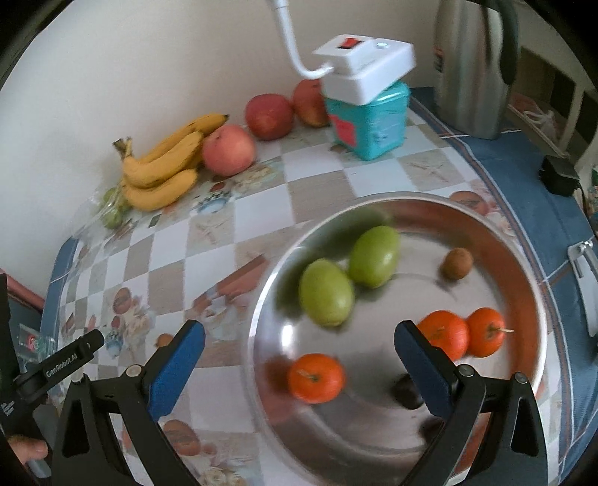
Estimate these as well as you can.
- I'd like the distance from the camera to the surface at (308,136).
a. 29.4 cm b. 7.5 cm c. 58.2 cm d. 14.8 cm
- a. 29.4 cm
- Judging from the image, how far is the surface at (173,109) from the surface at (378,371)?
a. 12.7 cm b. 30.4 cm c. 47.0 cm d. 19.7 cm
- c. 47.0 cm
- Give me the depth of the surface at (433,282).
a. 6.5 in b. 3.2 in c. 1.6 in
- a. 6.5 in
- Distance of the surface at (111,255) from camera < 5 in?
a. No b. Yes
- a. No
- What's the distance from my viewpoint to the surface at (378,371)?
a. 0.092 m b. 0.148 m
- b. 0.148 m
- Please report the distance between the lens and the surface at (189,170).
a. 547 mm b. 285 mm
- b. 285 mm
